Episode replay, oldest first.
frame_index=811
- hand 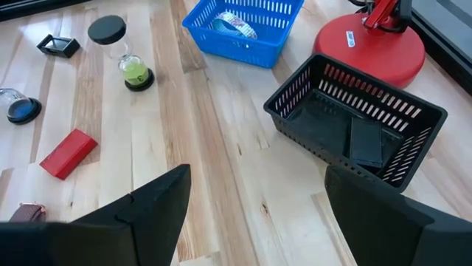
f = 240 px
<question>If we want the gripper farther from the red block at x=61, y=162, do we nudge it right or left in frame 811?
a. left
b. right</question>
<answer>b</answer>
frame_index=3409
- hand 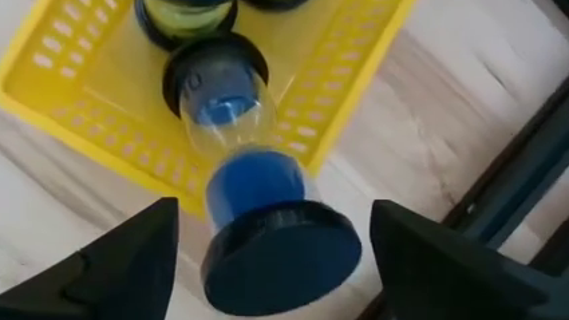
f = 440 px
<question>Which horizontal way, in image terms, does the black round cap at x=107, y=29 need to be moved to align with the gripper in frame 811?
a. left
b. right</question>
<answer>b</answer>
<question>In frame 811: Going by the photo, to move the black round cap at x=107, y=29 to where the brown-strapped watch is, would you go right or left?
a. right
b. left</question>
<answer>b</answer>
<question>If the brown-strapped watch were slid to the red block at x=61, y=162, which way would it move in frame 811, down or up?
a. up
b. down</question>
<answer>a</answer>
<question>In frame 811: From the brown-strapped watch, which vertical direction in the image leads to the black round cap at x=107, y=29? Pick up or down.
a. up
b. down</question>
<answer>a</answer>
